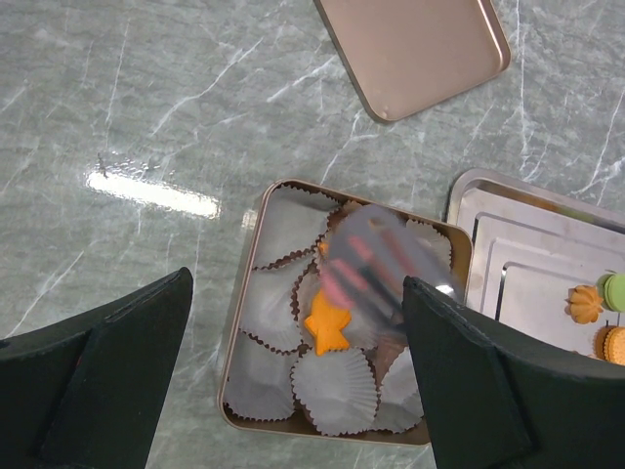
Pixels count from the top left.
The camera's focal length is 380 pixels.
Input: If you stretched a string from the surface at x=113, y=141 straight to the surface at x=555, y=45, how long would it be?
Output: About 48.4 cm, straight-line.
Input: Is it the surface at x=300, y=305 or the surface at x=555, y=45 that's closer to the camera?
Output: The surface at x=300, y=305 is closest.
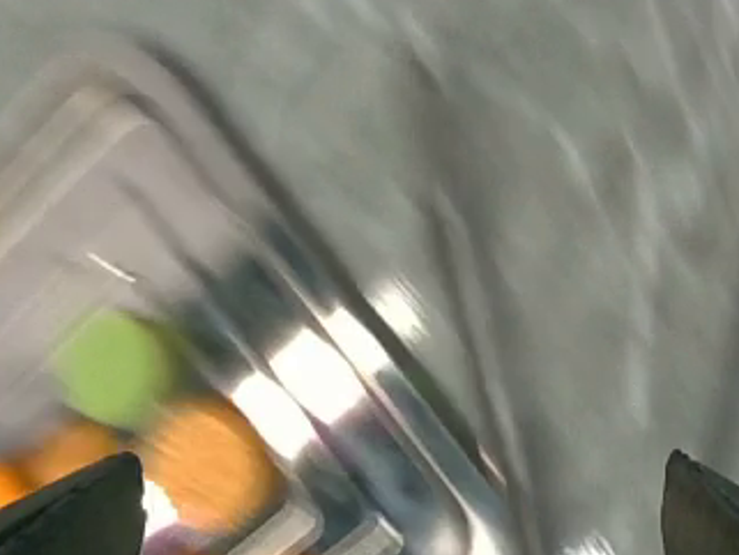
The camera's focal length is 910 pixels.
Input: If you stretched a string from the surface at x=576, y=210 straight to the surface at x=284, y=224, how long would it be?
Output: About 10.4 cm, straight-line.
